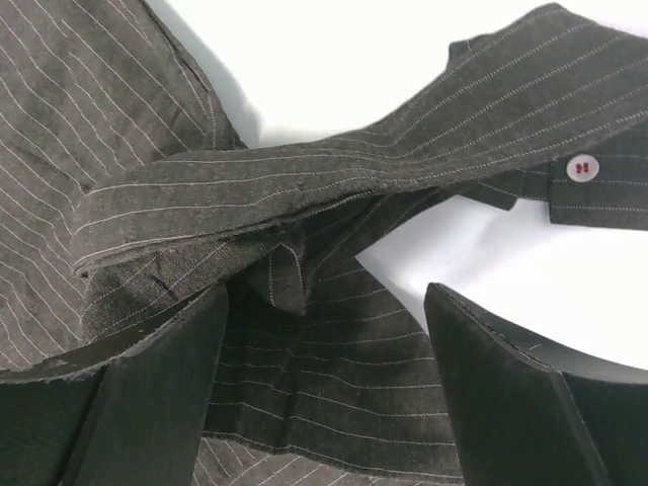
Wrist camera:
**Question:** In a selfie-style mirrored version of this photo, is the small button at pixel (583, 167) on the right side?
**Answer:** no

**Question:** Would the shirt at pixel (138, 203) be cut away before the middle if you cropped the photo bit by bit from its left side?
**Answer:** yes

